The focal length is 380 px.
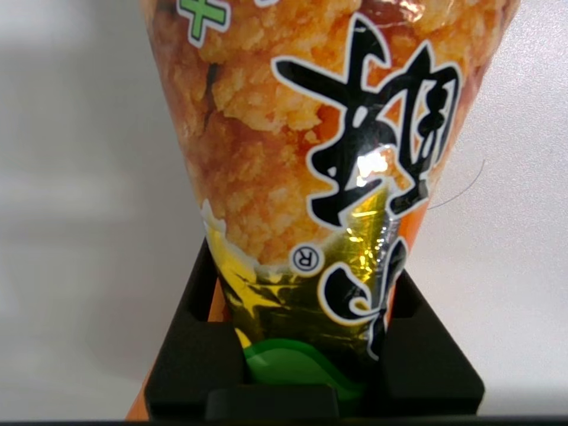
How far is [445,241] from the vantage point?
0.148 meters

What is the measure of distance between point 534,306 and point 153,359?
0.163 m

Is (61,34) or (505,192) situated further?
(505,192)

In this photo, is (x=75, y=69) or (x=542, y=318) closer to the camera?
(x=75, y=69)

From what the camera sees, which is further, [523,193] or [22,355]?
[22,355]

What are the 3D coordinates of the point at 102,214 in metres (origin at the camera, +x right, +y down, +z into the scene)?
(-0.071, 0.001, 0.143)

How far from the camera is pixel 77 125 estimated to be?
13.2 cm

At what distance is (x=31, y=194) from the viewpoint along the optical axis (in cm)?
14.0

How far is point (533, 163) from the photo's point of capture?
0.138m

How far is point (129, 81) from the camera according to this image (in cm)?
12.7

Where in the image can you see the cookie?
(315, 148)

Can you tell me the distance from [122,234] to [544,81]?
15.7 centimetres

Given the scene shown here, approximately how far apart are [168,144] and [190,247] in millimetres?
41

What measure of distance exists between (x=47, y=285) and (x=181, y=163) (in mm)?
81

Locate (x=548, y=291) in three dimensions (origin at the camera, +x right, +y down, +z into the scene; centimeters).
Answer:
(10.5, 3.1, 15.6)

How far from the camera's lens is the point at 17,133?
13.2 centimetres

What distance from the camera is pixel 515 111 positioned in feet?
0.432

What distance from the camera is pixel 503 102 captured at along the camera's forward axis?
0.131 metres
